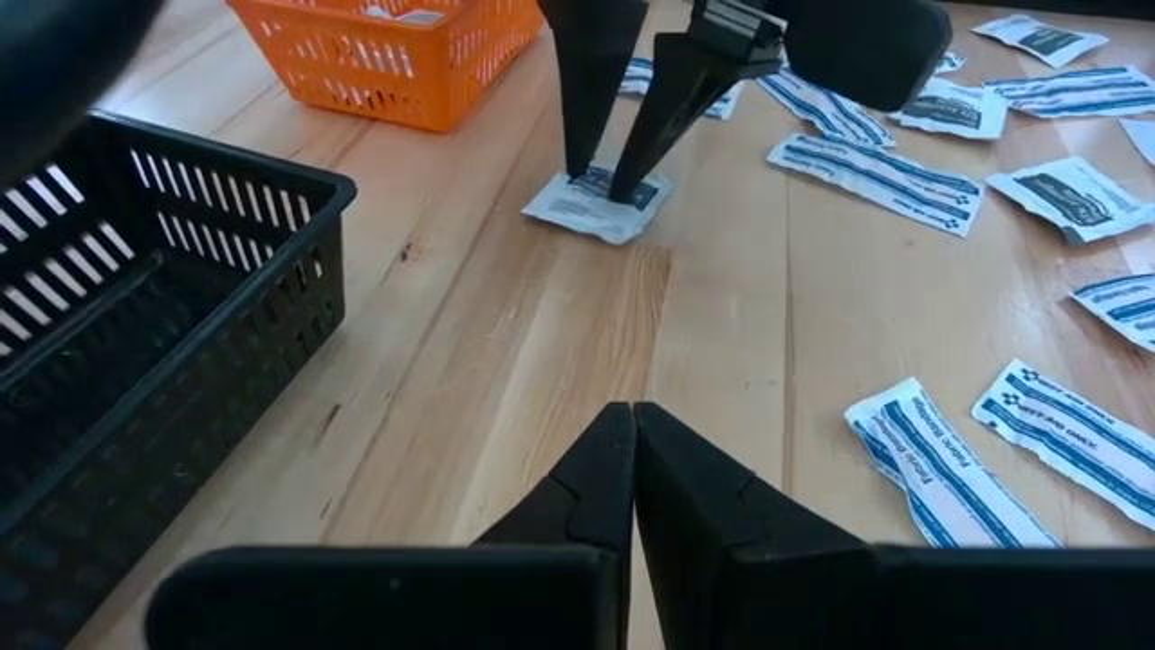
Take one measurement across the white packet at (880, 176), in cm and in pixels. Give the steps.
Actual size ≈ 8.9 cm
Opposite edges: (785, 141), (975, 212)
Size in the image = √((975 − 785)² + (212 − 141)²) = 203 px
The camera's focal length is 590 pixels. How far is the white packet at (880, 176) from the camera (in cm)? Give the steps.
Depth = focal length × actual size / size in the image = 590 × 8.9 / 203 = 25.9 cm
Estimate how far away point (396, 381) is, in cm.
19.3
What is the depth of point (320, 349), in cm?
20.1
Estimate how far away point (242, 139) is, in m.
0.285
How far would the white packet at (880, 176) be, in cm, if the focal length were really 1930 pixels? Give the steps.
Depth = focal length × actual size / size in the image = 1930 × 8.9 / 203 = 84.6 cm
